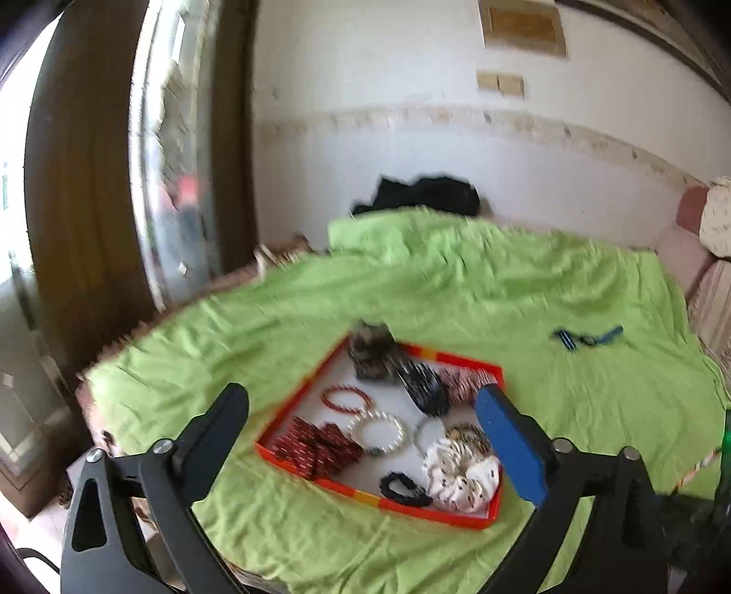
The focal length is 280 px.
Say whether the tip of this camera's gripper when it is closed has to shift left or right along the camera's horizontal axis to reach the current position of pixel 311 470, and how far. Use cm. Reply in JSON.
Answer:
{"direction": "left", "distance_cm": 4.7}

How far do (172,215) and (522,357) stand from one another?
1.141 meters

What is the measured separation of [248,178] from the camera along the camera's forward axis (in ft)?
3.609

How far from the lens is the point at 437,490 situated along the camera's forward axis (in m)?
0.225

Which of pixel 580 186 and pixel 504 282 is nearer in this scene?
pixel 504 282

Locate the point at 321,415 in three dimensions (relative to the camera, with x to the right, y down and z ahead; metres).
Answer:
(-0.053, 0.140, 0.338)

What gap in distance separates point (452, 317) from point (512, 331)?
0.446 feet

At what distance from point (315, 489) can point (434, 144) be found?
1.027 meters

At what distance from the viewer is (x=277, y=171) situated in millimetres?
1147

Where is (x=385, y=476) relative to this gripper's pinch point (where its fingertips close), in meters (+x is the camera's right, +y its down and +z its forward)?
(0.022, 0.137, 0.115)

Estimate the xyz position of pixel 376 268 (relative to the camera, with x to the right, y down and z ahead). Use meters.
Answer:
(0.032, -0.090, 0.687)

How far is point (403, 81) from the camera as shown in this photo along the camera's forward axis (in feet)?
2.595

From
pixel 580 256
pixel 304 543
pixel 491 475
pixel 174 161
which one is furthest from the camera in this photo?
pixel 174 161

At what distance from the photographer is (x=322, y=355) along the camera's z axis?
1.495 ft

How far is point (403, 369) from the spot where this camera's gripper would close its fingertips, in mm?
266

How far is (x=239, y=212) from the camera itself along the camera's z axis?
1.113 metres

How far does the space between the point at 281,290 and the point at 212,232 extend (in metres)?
0.609

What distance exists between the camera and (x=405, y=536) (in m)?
0.194

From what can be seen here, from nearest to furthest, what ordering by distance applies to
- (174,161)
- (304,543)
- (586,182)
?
(304,543)
(586,182)
(174,161)

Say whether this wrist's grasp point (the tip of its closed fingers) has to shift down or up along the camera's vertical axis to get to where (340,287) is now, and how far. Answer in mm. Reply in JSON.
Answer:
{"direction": "up", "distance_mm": 77}

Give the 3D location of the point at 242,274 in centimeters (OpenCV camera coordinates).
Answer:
(-36.3, -9.3, 78.4)

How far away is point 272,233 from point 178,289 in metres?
0.545

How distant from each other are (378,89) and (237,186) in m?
0.716

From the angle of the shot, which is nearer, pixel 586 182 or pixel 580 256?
pixel 580 256

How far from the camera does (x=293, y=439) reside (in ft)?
0.806

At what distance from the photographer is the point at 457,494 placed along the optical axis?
206mm

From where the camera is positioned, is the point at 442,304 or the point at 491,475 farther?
the point at 442,304
